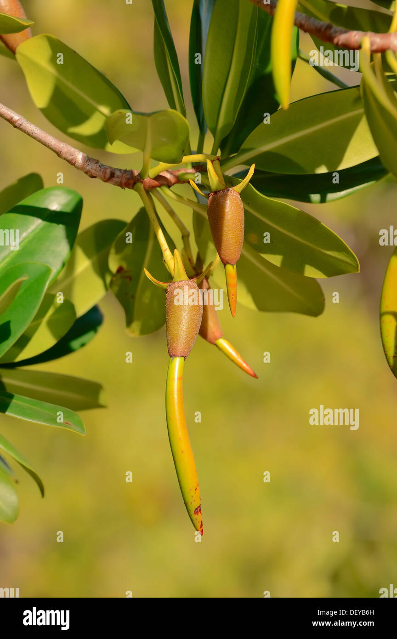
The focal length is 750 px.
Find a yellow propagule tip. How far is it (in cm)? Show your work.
Location: (182, 442)
Endpoints: (170, 358), (201, 533)
Apparent size = sqrt((201 - 170)^2 + (533 - 358)^2) = 178 px
True size ≈ 6.9 cm
Depth = focal length * true size / apparent size = 750 * 6.9 / 178 = 29.1 cm
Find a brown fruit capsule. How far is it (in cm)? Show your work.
Location: (182, 317)
Endpoints: (180, 356), (184, 280)
Apparent size = sqrt((184 - 180)^2 + (356 - 280)^2) = 76 px
True size ≈ 3.1 cm
Depth = focal length * true size / apparent size = 750 * 3.1 / 76 = 30.6 cm
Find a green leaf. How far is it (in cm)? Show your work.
Location: (318, 183)
Endpoints: (234, 176), (387, 174)
Apparent size = sqrt((387 - 234)^2 + (176 - 174)^2) = 153 px
True size ≈ 7.4 cm
Depth = focal length * true size / apparent size = 750 * 7.4 / 153 = 36.3 cm
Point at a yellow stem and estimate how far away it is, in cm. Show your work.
Location: (155, 226)
Endpoints: (138, 182), (173, 273)
Apparent size = sqrt((173 - 138)^2 + (273 - 182)^2) = 97 px
True size ≈ 4.2 cm
Depth = focal length * true size / apparent size = 750 * 4.2 / 97 = 32.5 cm
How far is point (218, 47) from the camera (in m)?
0.344
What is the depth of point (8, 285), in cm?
35.7
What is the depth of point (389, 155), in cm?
26.6
